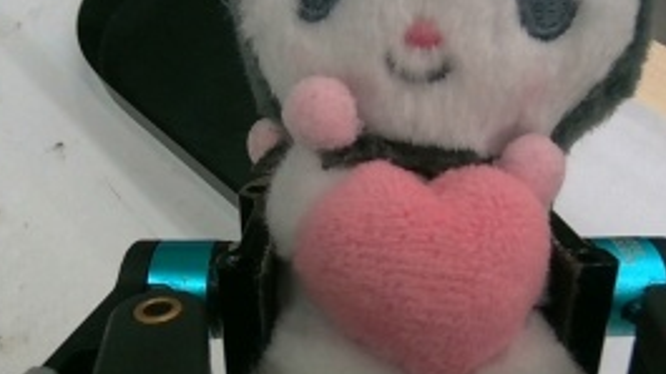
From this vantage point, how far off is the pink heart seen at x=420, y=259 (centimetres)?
6.4cm from the camera.
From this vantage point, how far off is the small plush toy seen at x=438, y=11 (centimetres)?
6.6cm from the camera.
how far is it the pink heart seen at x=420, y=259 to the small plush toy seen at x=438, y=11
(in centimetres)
Somewhere around 3.0cm.
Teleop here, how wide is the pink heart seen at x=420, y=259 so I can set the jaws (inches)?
Approximately 1.2in.
